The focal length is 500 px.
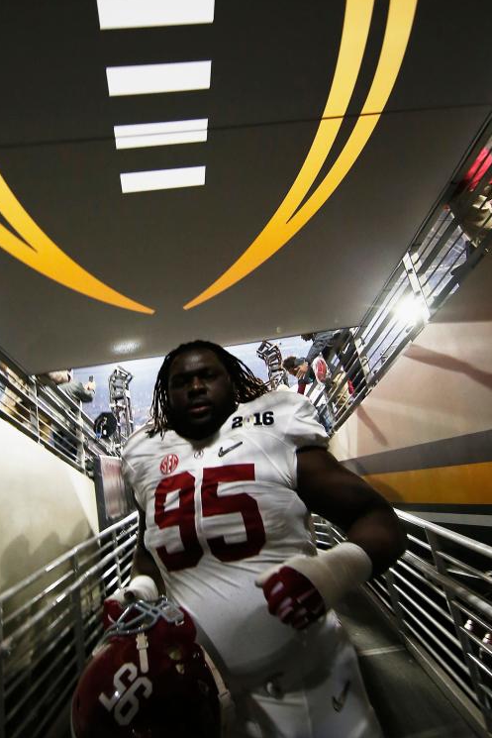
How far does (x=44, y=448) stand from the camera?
6174mm

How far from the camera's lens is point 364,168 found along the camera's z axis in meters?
4.43

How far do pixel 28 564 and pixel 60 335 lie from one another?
2695 millimetres

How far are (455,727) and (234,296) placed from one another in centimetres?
460

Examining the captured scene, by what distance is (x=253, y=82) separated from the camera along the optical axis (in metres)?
3.32

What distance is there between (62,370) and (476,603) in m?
6.49

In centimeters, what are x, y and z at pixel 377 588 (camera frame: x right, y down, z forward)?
(132, 226, 550)

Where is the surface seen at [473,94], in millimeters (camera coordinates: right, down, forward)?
(1670, -2053, 3810)

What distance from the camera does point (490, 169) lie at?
419 cm

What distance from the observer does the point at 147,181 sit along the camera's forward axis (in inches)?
155

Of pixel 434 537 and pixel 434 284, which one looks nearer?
pixel 434 537

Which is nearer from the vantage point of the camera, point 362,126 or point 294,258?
point 362,126

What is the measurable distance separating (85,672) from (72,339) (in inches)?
218

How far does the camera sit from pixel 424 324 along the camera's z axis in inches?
199

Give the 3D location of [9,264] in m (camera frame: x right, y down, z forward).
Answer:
(-2.30, -1.01, 4.59)

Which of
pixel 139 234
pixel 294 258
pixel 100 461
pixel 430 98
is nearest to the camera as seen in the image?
pixel 430 98

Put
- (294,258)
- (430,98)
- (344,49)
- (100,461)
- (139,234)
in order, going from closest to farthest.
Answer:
(344,49) → (430,98) → (139,234) → (294,258) → (100,461)

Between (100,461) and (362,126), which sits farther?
(100,461)

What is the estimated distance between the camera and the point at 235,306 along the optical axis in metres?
6.57

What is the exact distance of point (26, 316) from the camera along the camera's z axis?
5594 mm

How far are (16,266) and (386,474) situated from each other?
16.3 feet

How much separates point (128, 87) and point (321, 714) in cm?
338

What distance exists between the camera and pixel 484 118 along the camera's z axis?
4.06m
